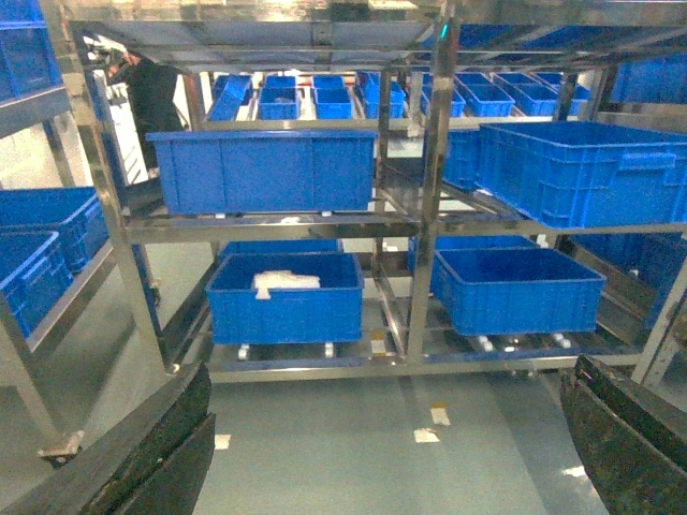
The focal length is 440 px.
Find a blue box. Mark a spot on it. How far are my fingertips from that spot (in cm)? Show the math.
Where the fingertips would meet: pixel (391, 366), depth ≈ 10.0 cm
Blue box: pixel (320, 315), depth ≈ 119.3 cm
Ahead = object depth - fingertip depth = 119.3 - 10.0 = 109.3 cm
Right of the fingertips ≈ -10.0 cm
Down from the fingertips ≈ 10.8 cm
Distance = √(ahead² + right² + down²) = √(109.3² + (-10.0)² + 10.8²) = 110.3 cm
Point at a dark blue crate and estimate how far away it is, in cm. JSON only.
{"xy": [495, 290], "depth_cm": 120.7}
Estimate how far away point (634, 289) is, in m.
1.422
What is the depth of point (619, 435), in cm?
8.3
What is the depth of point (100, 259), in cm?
140.4
